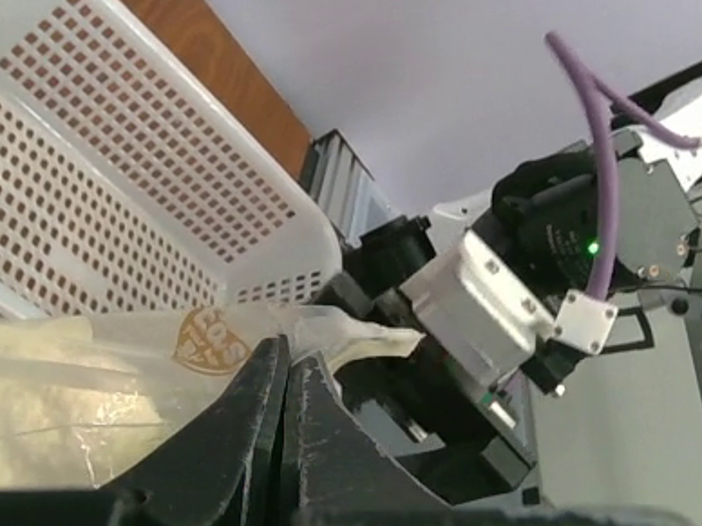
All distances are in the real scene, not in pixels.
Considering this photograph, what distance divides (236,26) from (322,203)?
0.267 meters

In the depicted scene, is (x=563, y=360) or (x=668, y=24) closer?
(x=563, y=360)

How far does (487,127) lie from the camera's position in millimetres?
968

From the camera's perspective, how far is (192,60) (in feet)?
2.468

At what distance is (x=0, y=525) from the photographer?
0.038m

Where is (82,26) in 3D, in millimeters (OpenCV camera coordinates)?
(-188, -166, 479)

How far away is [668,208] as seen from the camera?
32.2 cm

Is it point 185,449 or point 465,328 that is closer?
point 185,449

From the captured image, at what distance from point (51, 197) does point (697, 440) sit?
2.488 meters

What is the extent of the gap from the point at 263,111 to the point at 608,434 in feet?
7.205

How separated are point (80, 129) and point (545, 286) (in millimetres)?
375

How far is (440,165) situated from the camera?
1.018 meters

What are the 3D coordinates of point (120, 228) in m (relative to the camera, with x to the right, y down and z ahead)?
(-0.181, -0.027, 0.546)

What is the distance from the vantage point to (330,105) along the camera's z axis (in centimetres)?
97.3

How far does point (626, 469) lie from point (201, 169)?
2372 mm

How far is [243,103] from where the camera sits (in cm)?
80.9

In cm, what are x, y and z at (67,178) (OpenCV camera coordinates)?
(-21.1, -6.3, 51.6)

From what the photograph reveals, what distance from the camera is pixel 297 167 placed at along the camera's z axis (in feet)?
2.812

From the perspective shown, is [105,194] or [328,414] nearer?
[328,414]

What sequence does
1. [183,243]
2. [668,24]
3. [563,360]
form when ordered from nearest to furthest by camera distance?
[563,360], [183,243], [668,24]

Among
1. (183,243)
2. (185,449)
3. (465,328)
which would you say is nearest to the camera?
(185,449)

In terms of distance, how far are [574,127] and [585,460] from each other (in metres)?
1.968

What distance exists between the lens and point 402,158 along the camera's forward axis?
1015mm
